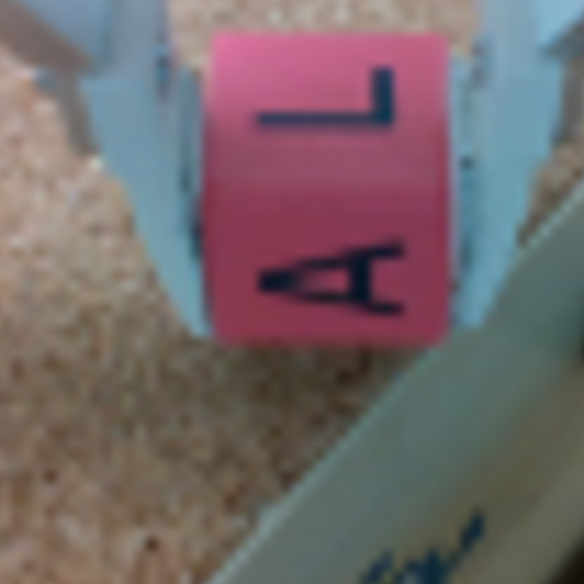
Operator: how far apart the point at [353, 567] and the point at [443, 129]
In cm, please.
Robot: 9.7 centimetres.
Operator: how far apart the point at [50, 544] and the point at [129, 353]
In cm, please.
Robot: 3.4 centimetres.
Operator: how far apart the point at [219, 421] and the point at [140, 342]
In cm, please.
Robot: 2.1 centimetres.
Operator: How far back from the lens is the point at [140, 342]? In cm, please.
Robot: 20.1 centimetres.
Operator: Distance from camera: which is greater, the point at [50, 544] or the point at [353, 567]?
Robot: The point at [353, 567].
